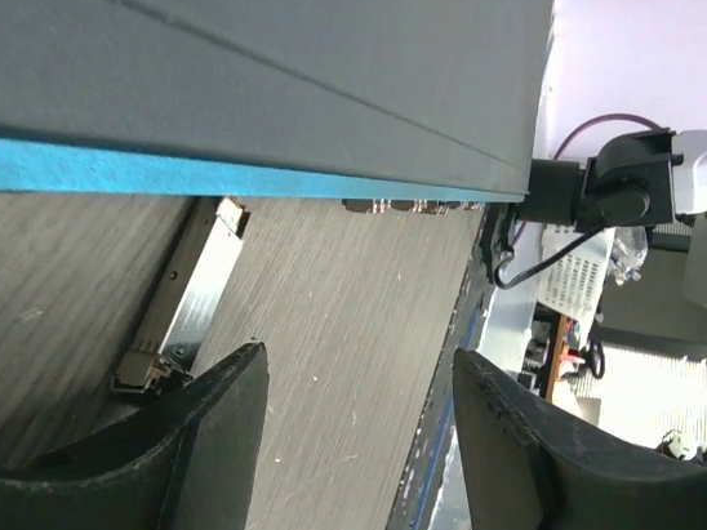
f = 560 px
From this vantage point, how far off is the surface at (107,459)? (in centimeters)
6.8 cm

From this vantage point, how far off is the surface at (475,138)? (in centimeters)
22.9 cm

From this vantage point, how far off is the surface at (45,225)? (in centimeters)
10.4 cm

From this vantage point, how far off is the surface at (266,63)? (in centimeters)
9.0 cm

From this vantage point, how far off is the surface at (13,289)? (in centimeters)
10.0 cm

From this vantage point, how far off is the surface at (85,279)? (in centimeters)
11.4 cm

